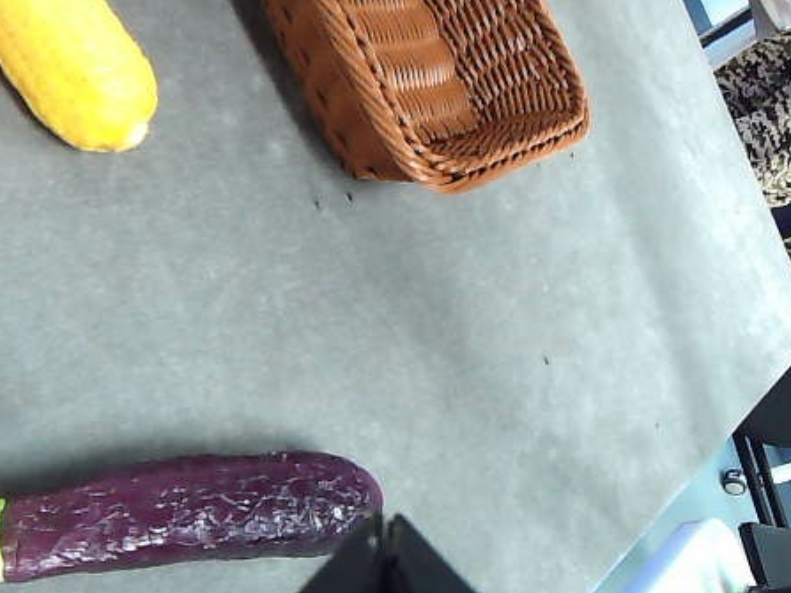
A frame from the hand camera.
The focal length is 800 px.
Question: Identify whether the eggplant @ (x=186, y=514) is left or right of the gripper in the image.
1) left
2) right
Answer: 1

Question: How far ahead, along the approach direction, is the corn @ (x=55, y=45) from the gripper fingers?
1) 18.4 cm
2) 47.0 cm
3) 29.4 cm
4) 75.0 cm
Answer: 1

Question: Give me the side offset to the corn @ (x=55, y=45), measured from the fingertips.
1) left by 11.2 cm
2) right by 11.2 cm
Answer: 1

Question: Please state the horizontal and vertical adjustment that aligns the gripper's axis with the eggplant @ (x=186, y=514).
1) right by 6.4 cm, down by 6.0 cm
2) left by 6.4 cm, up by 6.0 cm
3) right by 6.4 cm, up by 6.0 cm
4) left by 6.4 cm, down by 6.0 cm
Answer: 4

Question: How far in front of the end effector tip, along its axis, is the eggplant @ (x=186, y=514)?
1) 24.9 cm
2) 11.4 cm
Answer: 2

